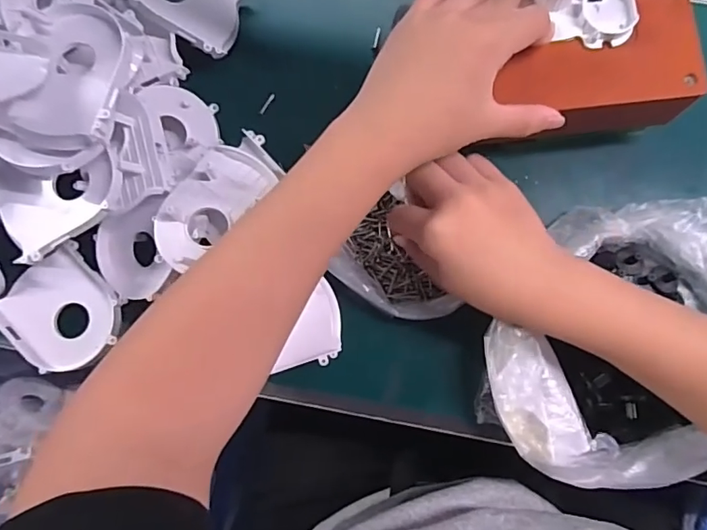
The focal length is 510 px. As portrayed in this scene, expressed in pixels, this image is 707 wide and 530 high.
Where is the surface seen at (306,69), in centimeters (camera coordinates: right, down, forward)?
(-3.4, -14.8, 39.3)

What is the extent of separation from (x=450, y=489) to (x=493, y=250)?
180mm

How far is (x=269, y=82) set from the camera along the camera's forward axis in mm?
387

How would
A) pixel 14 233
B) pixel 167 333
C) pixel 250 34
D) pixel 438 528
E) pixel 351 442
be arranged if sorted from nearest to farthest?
pixel 167 333 → pixel 438 528 → pixel 14 233 → pixel 250 34 → pixel 351 442

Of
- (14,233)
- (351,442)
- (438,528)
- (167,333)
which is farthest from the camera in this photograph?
(351,442)

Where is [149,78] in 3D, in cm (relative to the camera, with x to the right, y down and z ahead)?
(-13.8, -12.7, 36.3)

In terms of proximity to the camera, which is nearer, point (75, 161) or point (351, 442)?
point (75, 161)

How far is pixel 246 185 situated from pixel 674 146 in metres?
0.306

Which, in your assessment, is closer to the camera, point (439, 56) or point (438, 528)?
point (439, 56)

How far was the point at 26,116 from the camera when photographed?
290 millimetres

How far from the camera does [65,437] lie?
0.782ft

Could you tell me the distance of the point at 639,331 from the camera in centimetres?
26.2

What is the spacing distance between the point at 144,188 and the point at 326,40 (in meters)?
0.178

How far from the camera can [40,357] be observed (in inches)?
13.47

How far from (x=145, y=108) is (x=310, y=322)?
0.559ft

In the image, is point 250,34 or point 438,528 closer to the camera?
point 438,528

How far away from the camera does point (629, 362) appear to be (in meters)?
0.270

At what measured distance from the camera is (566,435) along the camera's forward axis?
0.985ft

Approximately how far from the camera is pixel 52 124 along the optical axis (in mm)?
290

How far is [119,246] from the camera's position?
0.359 meters

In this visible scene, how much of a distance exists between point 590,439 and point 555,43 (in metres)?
0.243

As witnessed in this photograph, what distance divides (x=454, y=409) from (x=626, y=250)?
163 mm

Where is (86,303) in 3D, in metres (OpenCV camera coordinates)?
(-0.173, 0.026, 0.349)
